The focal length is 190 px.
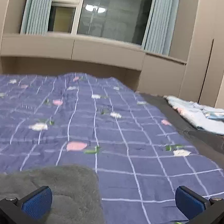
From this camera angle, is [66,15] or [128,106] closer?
[128,106]

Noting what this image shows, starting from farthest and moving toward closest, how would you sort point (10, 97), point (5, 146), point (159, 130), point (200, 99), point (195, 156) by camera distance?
point (200, 99) → point (10, 97) → point (159, 130) → point (195, 156) → point (5, 146)

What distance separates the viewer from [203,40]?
1806 millimetres

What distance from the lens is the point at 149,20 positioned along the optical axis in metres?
2.09

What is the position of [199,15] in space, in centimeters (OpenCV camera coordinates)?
(91.5, -106.5, 171.1)

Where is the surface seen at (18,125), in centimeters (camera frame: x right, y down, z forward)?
(-24.3, 2.8, 45.5)

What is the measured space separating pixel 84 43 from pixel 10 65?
0.81 metres

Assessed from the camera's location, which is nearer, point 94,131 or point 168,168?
point 168,168

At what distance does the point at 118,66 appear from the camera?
5.781ft

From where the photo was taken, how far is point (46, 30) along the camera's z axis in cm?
192.2

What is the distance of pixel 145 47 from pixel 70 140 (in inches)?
79.17

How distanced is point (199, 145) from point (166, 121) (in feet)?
0.48

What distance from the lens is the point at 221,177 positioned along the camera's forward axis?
1.101 feet

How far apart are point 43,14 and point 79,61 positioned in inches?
30.00

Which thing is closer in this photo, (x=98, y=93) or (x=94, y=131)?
(x=94, y=131)

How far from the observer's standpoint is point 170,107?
109.0 cm

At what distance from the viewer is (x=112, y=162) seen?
1.121 feet

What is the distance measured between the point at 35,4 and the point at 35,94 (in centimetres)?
162.3

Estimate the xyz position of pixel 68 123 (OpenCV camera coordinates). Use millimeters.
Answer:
(-116, 29, 499)

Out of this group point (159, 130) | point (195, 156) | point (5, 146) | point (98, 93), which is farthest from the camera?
point (98, 93)

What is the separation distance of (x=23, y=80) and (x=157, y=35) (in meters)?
1.71

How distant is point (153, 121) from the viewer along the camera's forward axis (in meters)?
0.61

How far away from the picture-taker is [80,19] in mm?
2219
